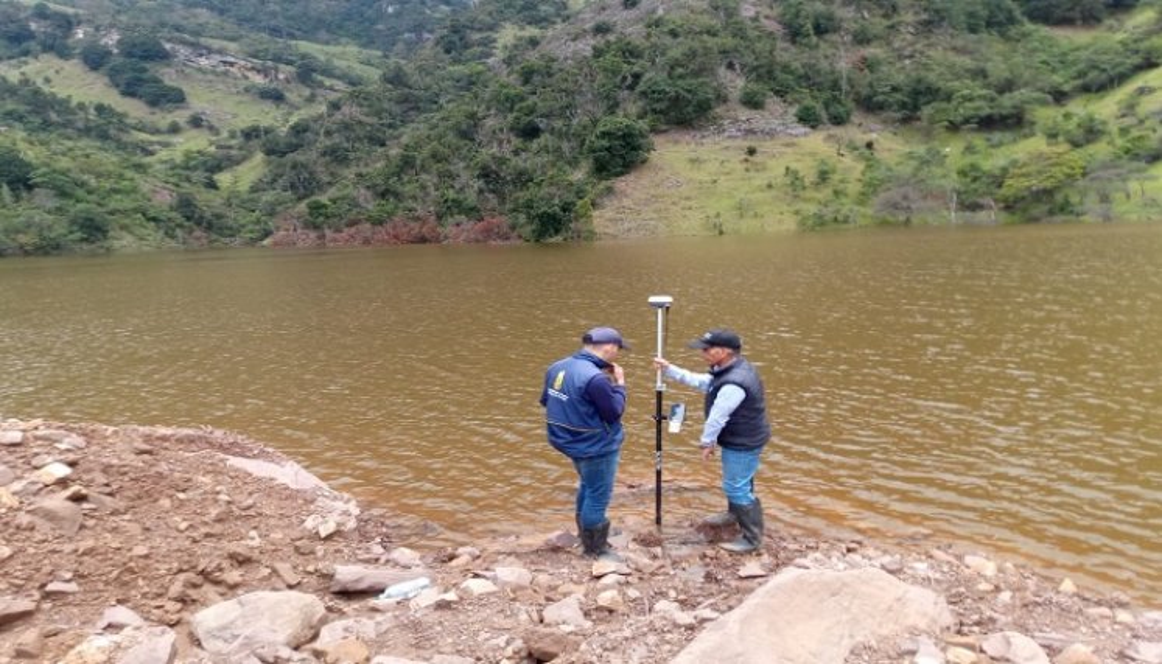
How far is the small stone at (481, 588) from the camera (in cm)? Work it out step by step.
Endpoints: (459, 587), (498, 587)
Actual size: about 39.2 cm
Size in the image = 498 - 459 = 39 px
Focal length: about 740 px
Depth = focal length * actual size / size in the image = 740 * 39.2 / 39 = 743.8 cm
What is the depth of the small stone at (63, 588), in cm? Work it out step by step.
Endpoints: (43, 588), (79, 587)
Actual size: about 33.9 cm
Size in the image = sqrt((79 - 43)^2 + (588 - 587)^2) = 36 px
Depth = focal length * actual size / size in the image = 740 * 33.9 / 36 = 696.8 cm
